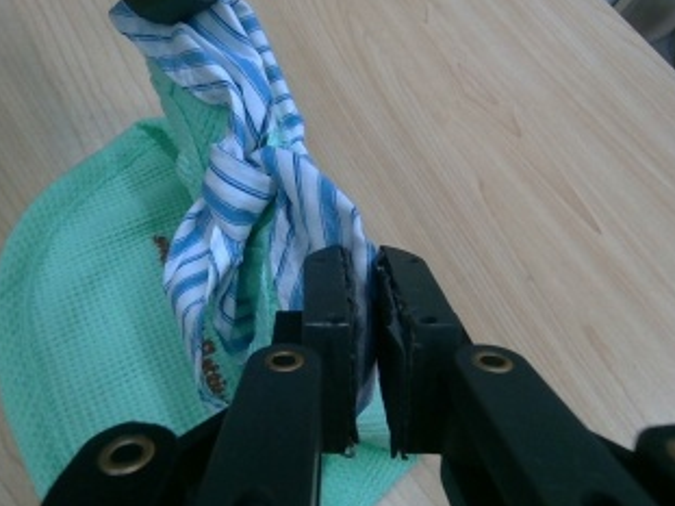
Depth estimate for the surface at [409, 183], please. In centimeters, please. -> 24.4 cm
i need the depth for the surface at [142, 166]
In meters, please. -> 0.202 m
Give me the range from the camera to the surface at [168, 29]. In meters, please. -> 0.112 m
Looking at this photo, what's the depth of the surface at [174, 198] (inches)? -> 7.8 in
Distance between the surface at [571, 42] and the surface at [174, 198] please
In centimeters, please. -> 31.1 cm
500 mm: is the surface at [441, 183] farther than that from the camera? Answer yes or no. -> No
